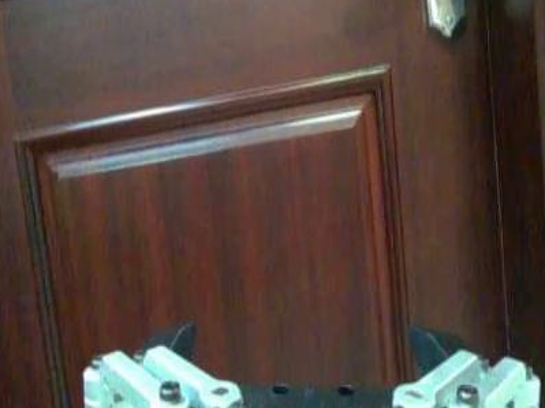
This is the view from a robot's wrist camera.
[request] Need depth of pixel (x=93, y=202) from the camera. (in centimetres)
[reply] 54.4
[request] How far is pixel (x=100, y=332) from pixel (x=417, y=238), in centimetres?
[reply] 39.9
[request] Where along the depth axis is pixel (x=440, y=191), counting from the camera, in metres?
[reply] 0.528
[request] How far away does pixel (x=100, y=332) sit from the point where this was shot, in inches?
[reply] 22.0
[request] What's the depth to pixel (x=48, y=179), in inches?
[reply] 21.4
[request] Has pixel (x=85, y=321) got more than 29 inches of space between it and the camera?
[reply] No
